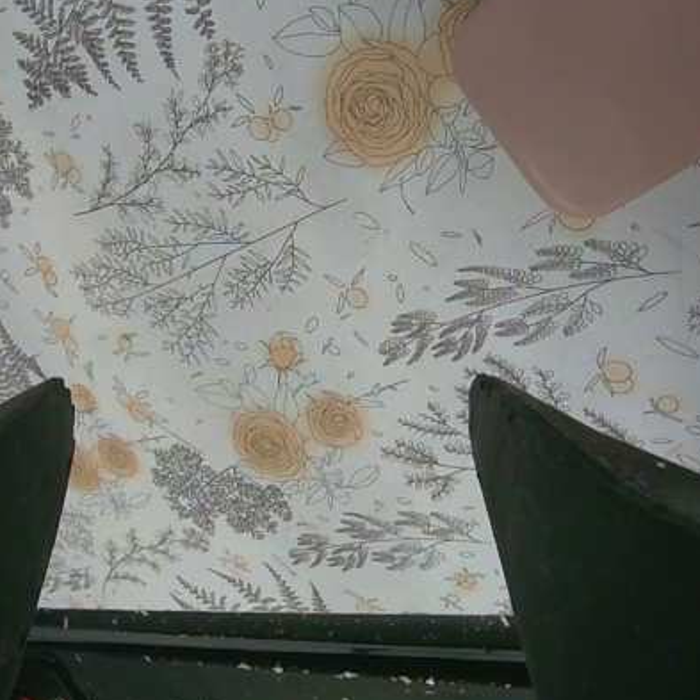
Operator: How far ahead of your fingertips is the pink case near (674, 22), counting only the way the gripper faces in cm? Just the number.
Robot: 8.2
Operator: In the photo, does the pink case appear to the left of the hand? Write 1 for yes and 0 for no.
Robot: 0
